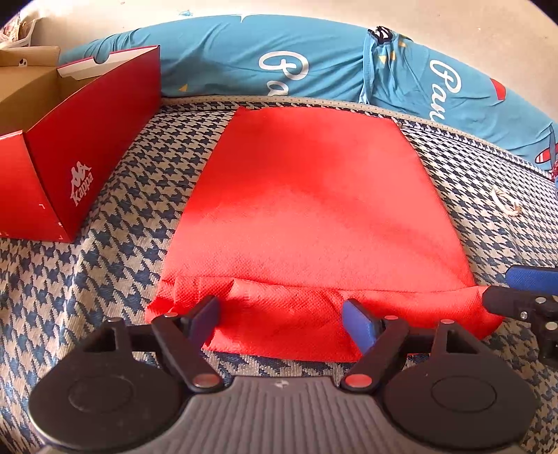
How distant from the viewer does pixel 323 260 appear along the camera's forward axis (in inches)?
6.90

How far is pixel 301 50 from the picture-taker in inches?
13.82

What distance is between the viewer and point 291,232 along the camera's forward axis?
7.43 inches

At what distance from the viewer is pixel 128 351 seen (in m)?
0.067

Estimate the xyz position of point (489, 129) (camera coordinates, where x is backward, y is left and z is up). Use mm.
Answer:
(-395, -464, 253)

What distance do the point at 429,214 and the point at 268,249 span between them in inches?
5.93

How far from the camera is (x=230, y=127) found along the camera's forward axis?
291mm

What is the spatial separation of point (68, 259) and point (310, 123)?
0.309 metres

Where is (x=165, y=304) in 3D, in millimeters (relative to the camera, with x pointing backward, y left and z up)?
(-150, 73, -39)

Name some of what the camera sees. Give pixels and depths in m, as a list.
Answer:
- blue pillows (279, 70): 0.369 m
- red shopping bag (314, 209): 0.205 m
- houndstooth cover (122, 209): 0.206 m
- red shoebox (80, 157): 0.179 m

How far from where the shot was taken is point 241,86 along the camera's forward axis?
0.382 meters

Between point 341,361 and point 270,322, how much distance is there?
0.160 ft

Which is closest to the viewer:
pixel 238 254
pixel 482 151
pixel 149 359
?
pixel 149 359

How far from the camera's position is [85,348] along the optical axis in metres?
0.063

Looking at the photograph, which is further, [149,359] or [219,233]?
[219,233]

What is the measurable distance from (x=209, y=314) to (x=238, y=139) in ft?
0.688

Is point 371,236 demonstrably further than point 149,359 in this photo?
Yes

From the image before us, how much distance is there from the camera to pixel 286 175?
234 millimetres
